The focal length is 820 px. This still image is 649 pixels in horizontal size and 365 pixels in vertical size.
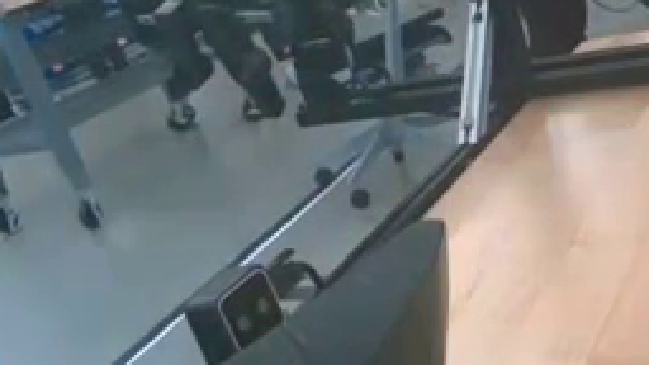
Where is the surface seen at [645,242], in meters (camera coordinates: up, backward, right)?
(-0.040, -0.514, 0.210)

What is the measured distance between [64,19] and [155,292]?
1637 mm

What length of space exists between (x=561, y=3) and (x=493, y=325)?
480mm

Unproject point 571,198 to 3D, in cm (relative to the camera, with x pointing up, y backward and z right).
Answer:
(-1.3, -61.8, 19.2)

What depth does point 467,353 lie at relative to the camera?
0.482 metres

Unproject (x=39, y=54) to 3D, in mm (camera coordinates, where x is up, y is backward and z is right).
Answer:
(566, -3877, -1201)

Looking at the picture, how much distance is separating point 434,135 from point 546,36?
165 millimetres

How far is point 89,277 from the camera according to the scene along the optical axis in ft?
10.313

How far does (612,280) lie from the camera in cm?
48.9

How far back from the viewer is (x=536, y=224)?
1.970ft

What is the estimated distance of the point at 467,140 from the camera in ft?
2.611

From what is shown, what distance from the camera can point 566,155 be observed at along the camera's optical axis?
0.702 metres

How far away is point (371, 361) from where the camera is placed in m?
0.071

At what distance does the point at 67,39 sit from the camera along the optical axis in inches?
153.92

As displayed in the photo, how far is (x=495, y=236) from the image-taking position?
609mm
